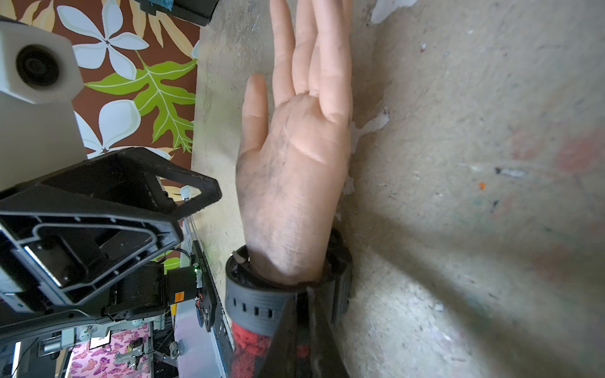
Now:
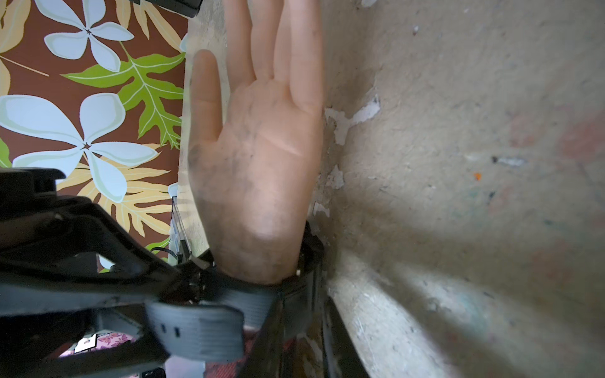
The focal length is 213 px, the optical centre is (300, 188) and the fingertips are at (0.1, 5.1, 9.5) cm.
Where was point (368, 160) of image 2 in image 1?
[378, 168]
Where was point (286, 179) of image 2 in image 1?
[310, 184]
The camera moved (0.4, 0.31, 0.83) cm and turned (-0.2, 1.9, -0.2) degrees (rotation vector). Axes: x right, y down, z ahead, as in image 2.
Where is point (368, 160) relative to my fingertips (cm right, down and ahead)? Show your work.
Same point in image 1: (378, 168)
Lens distortion: small
With the camera's turn undone = (378, 168) rotated by (0.2, -1.9, 0.2) degrees = (370, 168)
Shift in y = 168 - 160 = 8 px, too small to triangulate
Depth by eye ≈ 11.4 cm
Right of the camera = (x - centre x) · depth / focal length = (368 - 300) · 11.4 / 213 = 3.6 cm
Down from the camera = (y - centre y) · depth / focal length = (160 - 188) · 11.4 / 213 = -1.5 cm
From the fingertips = (right, down, depth) - fingertips = (3.6, -1.5, 11.4) - (0.1, 5.1, 9.5) = (3.5, -6.6, 1.9) cm
Between the fingers? no
